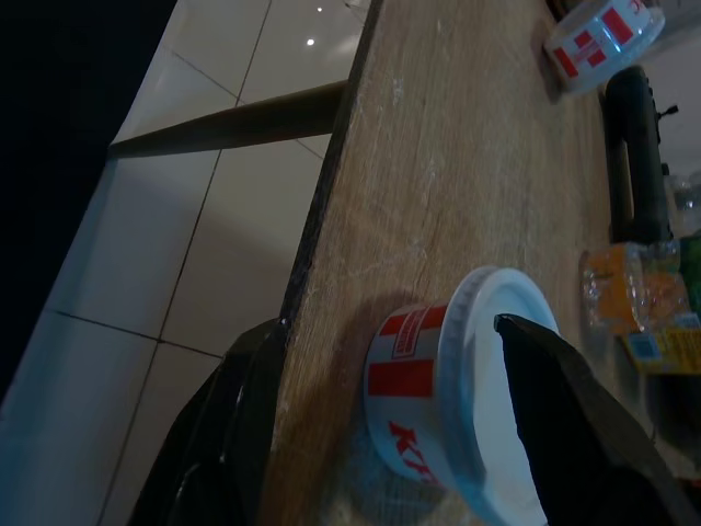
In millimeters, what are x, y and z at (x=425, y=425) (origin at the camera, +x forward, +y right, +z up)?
(112, 19, -42)

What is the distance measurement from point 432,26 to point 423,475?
180 mm

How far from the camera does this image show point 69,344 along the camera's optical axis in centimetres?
66.1

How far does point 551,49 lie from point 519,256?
0.17 meters

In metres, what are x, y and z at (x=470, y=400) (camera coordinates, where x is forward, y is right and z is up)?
(0.106, 0.029, -0.034)

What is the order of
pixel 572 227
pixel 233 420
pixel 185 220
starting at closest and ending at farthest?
pixel 233 420
pixel 572 227
pixel 185 220

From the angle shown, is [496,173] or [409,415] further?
[496,173]

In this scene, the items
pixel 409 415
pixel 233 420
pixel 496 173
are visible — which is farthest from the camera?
pixel 496 173

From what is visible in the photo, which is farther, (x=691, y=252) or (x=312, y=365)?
(x=691, y=252)

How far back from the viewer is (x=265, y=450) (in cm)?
8.4

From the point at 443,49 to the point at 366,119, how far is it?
0.256 ft

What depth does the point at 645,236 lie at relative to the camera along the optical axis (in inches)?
14.10

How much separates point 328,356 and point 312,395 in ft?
0.04

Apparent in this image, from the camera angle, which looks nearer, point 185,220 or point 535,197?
point 535,197

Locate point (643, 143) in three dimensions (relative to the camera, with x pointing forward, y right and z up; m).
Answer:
(0.410, 0.272, 0.107)

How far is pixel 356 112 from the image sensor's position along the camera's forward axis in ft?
0.49

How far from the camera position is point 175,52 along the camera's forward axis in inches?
32.19

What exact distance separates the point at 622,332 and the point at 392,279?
22.2cm

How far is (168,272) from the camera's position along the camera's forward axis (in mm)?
793

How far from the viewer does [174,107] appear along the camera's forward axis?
808 millimetres

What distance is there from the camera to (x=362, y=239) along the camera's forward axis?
0.14 metres

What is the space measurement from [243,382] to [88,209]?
2.412ft

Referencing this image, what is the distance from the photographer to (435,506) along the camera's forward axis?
149 millimetres
